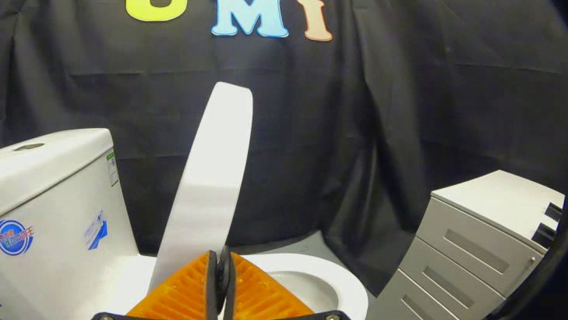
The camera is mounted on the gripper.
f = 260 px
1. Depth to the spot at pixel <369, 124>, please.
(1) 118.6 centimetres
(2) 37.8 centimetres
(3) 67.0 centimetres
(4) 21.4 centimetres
1
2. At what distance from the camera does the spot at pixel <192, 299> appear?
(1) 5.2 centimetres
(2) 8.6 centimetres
2
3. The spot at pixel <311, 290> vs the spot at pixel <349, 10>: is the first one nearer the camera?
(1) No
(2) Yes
2
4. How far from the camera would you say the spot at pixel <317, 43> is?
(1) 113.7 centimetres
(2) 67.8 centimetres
1
